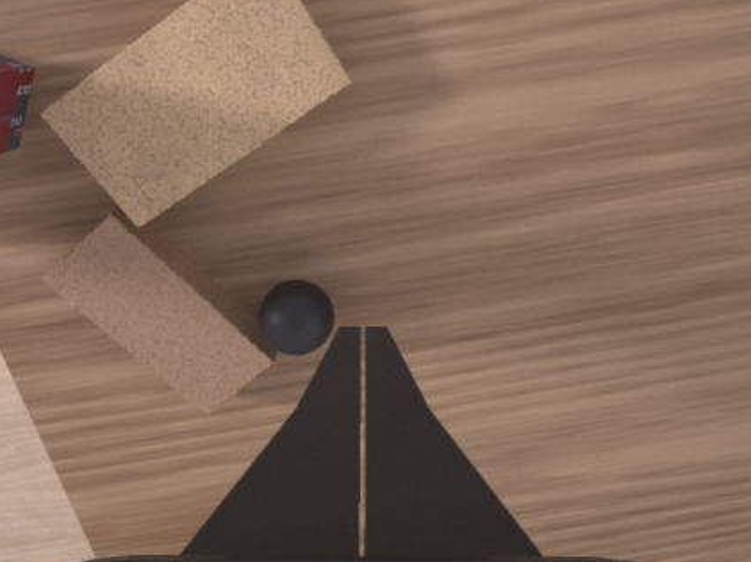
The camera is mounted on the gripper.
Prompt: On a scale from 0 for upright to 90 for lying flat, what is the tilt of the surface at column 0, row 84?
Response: 0 degrees

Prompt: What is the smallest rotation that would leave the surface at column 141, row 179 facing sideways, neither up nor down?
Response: 90 degrees

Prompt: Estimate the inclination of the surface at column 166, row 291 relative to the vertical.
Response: 90 degrees

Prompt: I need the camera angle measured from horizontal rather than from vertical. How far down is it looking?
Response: 66 degrees

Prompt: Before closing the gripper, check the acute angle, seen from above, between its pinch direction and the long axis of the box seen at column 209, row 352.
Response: 49 degrees

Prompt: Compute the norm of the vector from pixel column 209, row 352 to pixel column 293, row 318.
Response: 6cm

